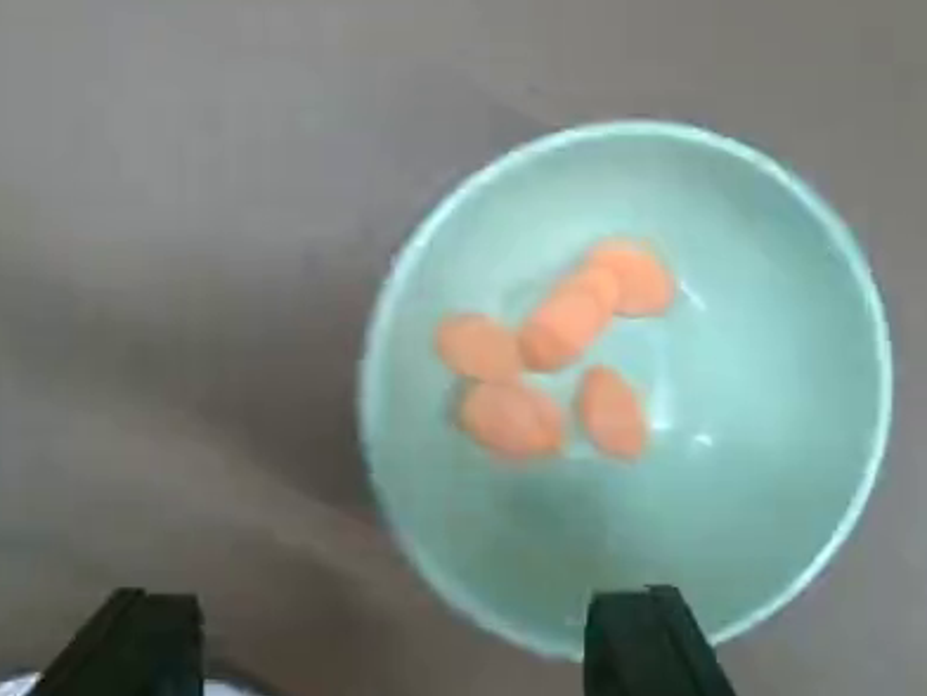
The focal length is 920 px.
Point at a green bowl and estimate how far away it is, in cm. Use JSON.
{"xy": [765, 375], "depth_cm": 23.6}
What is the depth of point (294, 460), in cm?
25.3
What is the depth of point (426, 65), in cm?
25.0
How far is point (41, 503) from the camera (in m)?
0.246
